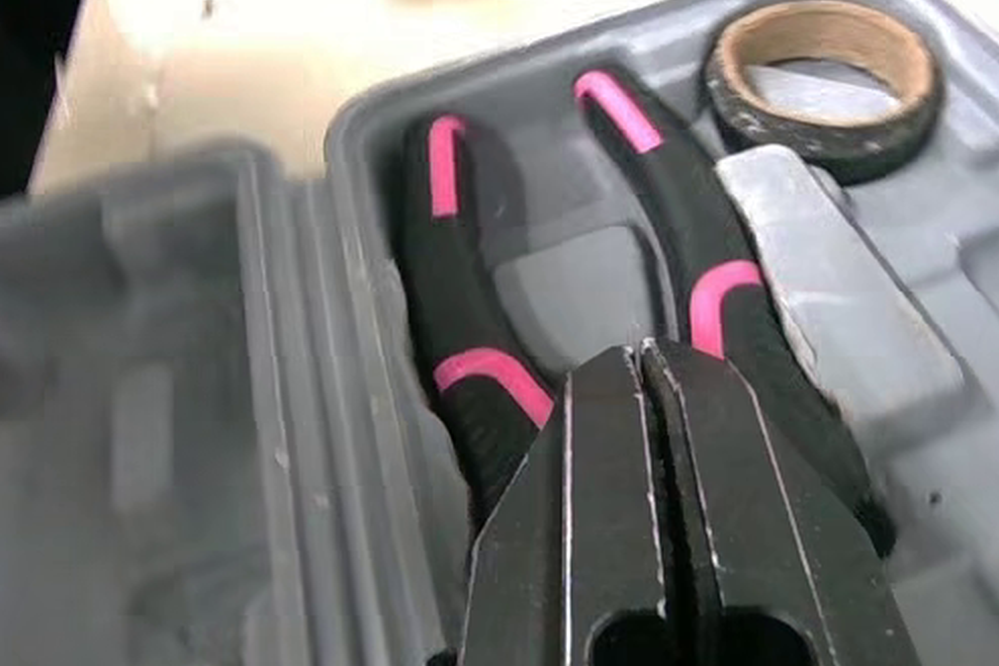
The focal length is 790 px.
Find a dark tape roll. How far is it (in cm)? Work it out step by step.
Location: (856, 35)
Opposite edges: (719, 41), (931, 126)
Apparent size = √((931 − 719)² + (126 − 41)²) = 228 px
Physical size ≈ 4.1 cm
Distance = focal length × physical size / apparent size = 790 × 4.1 / 228 = 14.2 cm
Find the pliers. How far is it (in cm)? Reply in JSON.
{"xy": [492, 393], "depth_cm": 11.3}
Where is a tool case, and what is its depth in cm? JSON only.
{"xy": [191, 537], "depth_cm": 11.3}
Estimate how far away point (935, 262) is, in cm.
11.9
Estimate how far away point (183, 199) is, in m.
0.142
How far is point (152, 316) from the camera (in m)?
0.137
